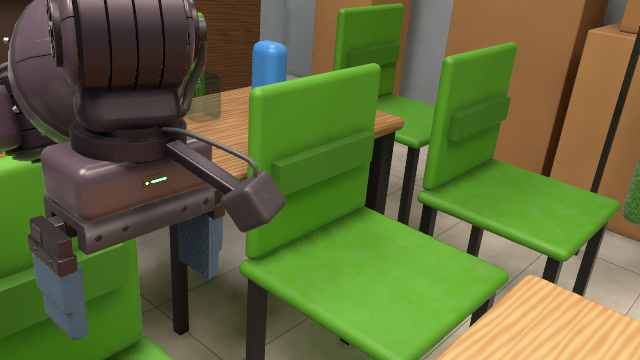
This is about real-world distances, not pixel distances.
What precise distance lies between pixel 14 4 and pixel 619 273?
2610 millimetres

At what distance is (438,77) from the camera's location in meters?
4.033

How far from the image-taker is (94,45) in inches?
11.83

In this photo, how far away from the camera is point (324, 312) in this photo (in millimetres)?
1270

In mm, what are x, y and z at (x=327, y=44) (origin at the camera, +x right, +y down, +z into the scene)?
(49, -888, 3781)

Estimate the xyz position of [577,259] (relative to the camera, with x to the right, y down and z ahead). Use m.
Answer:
(1.124, 0.347, 2.519)

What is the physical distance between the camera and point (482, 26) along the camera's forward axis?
10.241 ft

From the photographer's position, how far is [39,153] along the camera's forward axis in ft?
1.952

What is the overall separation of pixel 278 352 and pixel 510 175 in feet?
3.317

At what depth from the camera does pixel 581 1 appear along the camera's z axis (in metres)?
2.757

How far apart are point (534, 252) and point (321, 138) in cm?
150.5

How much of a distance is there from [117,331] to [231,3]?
167.6 centimetres

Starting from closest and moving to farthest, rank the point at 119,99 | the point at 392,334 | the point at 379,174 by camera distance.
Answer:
the point at 119,99
the point at 392,334
the point at 379,174

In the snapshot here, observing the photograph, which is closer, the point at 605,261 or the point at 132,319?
the point at 132,319

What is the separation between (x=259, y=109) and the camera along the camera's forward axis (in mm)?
1258

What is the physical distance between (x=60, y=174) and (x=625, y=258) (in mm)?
2708

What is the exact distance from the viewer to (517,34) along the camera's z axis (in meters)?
3.006

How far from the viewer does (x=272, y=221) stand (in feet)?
4.648

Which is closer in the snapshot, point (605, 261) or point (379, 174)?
point (379, 174)

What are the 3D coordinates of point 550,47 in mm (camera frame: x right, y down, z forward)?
(1163, -668, 2911)

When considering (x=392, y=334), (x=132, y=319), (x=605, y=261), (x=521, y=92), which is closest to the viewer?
(x=132, y=319)

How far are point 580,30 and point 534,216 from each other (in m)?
1.491

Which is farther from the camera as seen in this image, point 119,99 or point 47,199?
point 47,199
